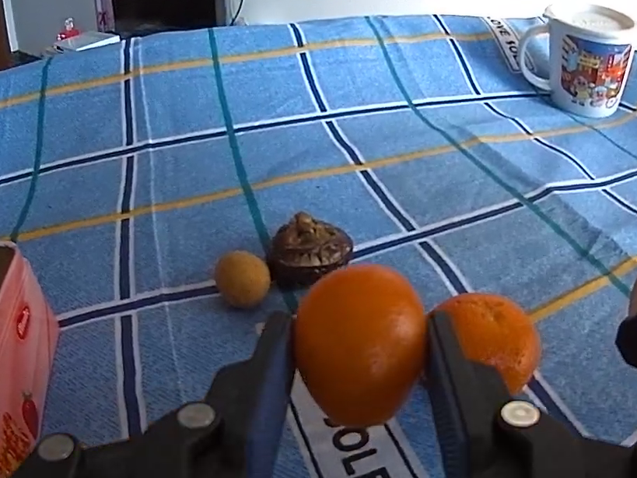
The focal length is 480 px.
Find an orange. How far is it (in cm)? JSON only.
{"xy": [361, 327], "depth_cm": 10.6}
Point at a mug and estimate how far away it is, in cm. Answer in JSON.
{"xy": [589, 43], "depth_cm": 37.7}
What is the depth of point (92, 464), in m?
0.066
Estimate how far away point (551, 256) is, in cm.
24.2
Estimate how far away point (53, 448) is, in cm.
6.3
